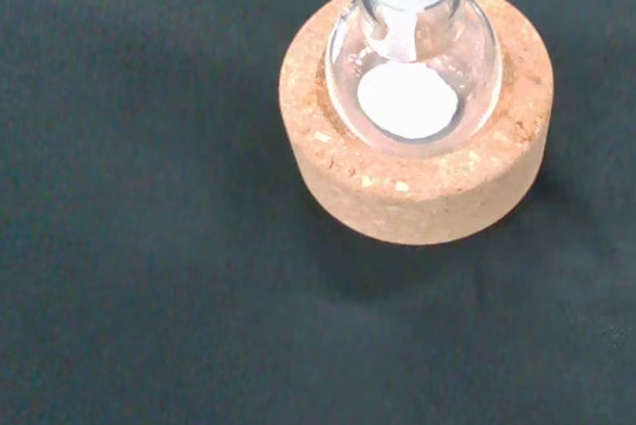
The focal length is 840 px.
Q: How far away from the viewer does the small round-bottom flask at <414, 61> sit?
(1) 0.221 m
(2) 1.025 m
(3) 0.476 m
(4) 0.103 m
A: 1
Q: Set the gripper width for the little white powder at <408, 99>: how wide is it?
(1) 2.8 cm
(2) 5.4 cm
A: 1
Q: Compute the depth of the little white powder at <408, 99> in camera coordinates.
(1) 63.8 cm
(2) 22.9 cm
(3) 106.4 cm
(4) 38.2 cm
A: 2
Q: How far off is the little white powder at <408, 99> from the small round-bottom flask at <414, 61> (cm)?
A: 1.2 cm.
